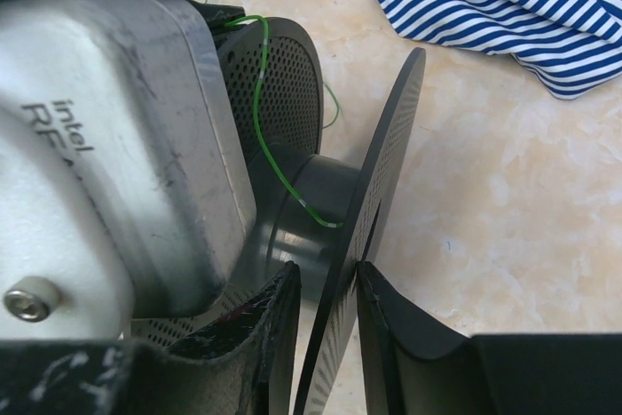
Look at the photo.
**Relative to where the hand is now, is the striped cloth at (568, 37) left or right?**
right

